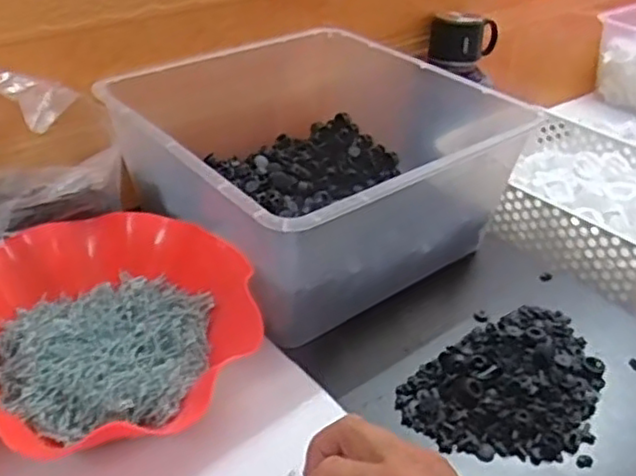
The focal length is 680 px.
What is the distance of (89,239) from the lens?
548mm

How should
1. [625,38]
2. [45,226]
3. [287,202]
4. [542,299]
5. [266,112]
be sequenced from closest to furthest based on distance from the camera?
1. [45,226]
2. [542,299]
3. [287,202]
4. [266,112]
5. [625,38]

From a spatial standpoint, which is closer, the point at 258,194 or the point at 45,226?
the point at 45,226

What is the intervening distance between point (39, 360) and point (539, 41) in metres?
1.001

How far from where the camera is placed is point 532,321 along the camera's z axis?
1.877ft

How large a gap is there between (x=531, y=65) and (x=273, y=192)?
28.01 inches

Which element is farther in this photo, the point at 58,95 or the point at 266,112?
the point at 266,112

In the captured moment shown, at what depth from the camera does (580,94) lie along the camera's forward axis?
1198mm

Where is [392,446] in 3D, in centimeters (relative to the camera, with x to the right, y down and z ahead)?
(4.1, 11.6, 38.3)

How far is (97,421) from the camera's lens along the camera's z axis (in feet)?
1.433

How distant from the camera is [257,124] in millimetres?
743

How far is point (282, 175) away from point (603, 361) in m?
0.341

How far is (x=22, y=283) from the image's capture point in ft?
1.721

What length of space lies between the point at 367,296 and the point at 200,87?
0.957 feet

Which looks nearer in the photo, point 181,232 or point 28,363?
point 28,363

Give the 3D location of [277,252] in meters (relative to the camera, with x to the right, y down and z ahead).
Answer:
(-0.028, 0.010, 0.475)

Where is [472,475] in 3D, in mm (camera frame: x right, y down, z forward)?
(102, 157, 458)

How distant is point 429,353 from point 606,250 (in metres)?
0.267

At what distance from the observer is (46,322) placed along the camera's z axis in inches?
19.51

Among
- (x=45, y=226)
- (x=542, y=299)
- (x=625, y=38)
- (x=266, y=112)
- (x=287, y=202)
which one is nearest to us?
(x=45, y=226)

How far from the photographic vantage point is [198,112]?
27.26 inches

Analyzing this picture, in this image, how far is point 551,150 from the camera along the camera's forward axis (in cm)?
88.5

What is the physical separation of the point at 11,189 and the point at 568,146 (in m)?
0.677
